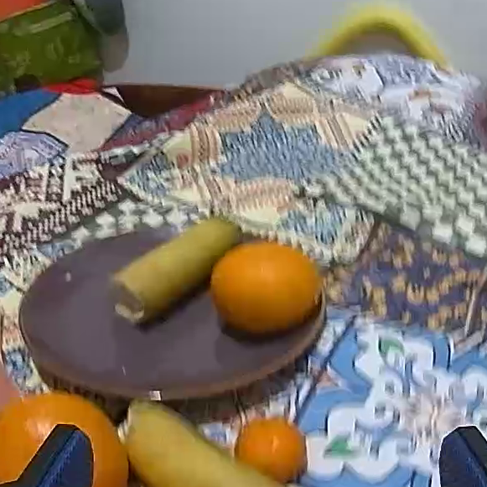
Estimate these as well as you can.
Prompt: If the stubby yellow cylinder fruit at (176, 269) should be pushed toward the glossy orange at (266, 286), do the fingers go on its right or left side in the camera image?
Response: left

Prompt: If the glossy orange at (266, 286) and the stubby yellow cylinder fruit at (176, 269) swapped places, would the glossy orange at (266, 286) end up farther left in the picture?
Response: yes

